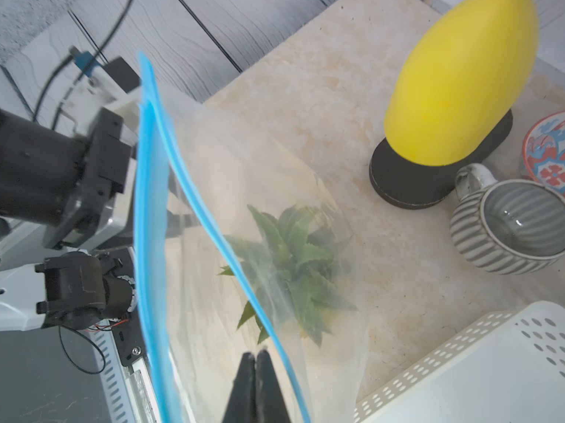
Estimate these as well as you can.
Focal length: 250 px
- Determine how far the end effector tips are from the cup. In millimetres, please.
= 343
